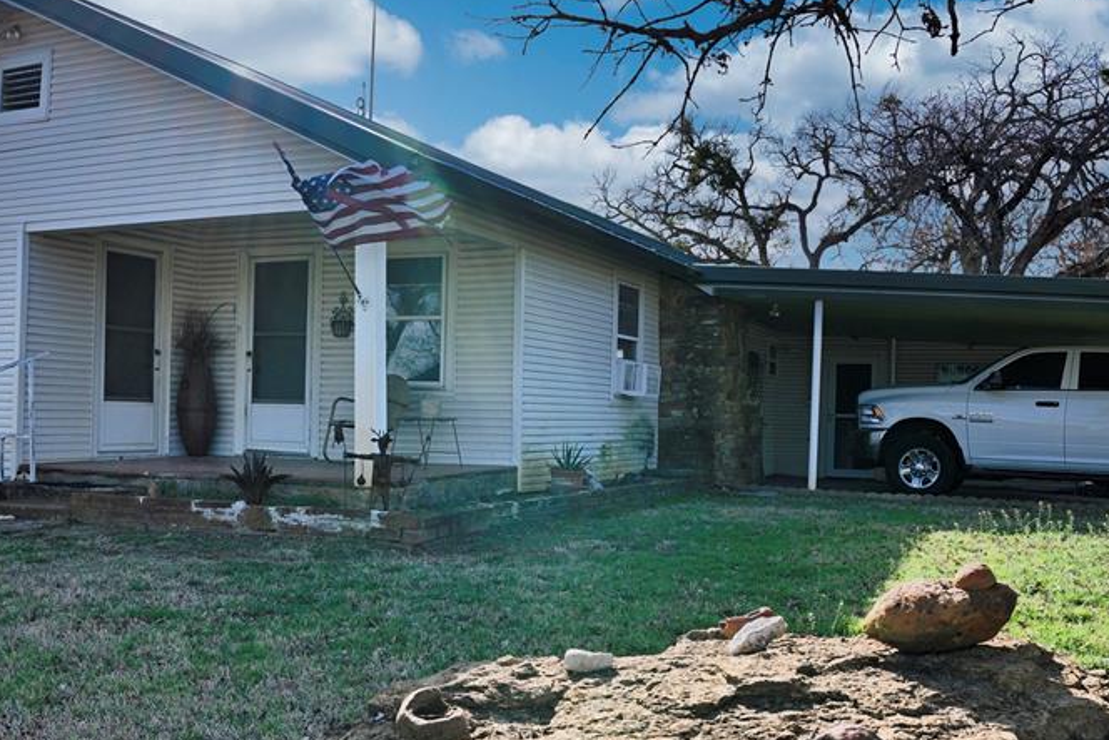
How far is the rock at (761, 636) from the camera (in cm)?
360.0
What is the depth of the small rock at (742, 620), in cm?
370.0
